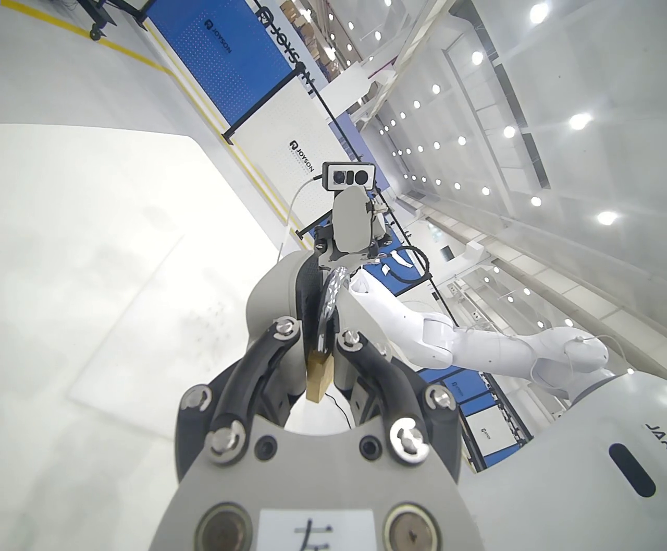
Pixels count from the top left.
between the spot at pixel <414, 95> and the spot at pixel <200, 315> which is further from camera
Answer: spot at pixel <414, 95>
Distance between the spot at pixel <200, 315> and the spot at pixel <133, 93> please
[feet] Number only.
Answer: 7.2
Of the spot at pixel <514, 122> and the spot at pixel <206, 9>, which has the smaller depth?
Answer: spot at pixel <206, 9>
